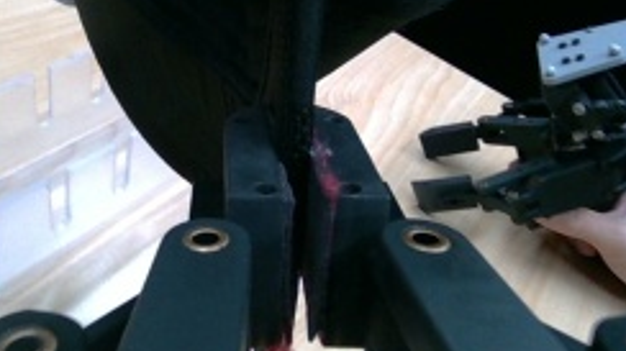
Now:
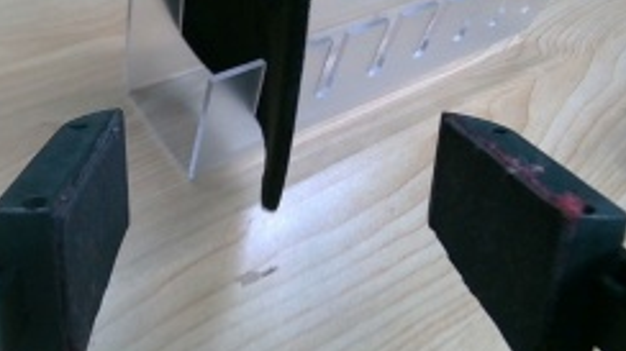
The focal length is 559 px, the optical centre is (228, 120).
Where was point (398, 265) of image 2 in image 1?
hidden
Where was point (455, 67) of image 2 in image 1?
hidden
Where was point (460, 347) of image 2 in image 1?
out of view
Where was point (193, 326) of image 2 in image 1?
out of view
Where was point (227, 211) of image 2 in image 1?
hidden
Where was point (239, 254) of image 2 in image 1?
out of view
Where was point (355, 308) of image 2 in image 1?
out of view
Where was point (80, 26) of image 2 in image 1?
out of view
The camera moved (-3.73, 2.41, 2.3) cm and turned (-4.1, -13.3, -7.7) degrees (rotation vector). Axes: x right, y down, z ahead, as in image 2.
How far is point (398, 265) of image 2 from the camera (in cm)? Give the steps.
In image 1: hidden, so can't triangulate
Estimated depth ≈ 25.5 cm
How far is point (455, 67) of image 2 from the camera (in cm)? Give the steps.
In image 1: hidden, so can't triangulate
Estimated depth ≈ 36.6 cm
